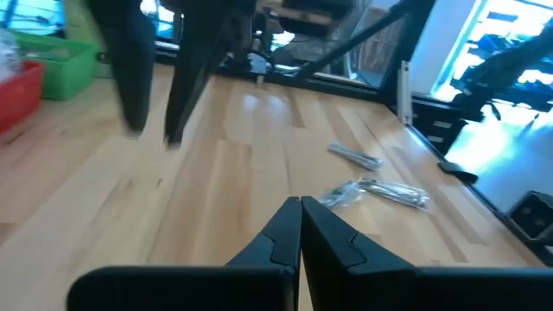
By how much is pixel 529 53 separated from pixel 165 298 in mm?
850

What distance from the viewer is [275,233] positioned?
7.3cm

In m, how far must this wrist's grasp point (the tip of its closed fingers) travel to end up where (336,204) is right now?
0.206

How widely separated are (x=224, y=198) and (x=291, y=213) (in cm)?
21.0

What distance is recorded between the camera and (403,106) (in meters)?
0.613

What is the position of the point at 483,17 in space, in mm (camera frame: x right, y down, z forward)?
(2518, -1726, 3396)

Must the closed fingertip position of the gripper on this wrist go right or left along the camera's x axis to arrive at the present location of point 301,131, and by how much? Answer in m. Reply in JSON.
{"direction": "right", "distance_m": 0.029}

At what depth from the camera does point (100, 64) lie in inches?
18.17

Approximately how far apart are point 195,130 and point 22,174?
0.189 meters

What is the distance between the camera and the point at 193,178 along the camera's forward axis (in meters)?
0.303

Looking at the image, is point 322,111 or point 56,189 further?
point 322,111

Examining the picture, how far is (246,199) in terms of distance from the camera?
293 mm

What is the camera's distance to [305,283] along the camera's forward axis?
222mm

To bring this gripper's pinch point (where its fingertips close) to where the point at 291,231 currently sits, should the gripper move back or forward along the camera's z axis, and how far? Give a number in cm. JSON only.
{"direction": "back", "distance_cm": 3.5}

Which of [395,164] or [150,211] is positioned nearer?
[150,211]

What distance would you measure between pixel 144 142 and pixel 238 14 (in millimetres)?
264

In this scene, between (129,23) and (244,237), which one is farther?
(244,237)

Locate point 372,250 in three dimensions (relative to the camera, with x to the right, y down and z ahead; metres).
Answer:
(0.022, 0.021, 0.064)

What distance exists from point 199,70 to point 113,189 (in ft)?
0.611

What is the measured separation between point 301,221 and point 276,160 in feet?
0.934

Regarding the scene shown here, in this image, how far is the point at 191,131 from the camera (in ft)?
1.267

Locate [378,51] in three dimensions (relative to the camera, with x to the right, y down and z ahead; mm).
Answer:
(226, -240, 627)

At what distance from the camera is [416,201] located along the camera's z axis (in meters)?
0.339

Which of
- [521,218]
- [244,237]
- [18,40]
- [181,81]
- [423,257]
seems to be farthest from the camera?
[18,40]

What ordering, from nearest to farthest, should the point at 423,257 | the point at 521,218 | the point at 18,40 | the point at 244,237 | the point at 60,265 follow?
the point at 60,265 < the point at 244,237 < the point at 423,257 < the point at 521,218 < the point at 18,40

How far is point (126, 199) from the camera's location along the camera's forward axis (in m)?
0.258

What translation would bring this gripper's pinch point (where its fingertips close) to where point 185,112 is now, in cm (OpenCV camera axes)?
(-5.8, -4.3, 3.5)
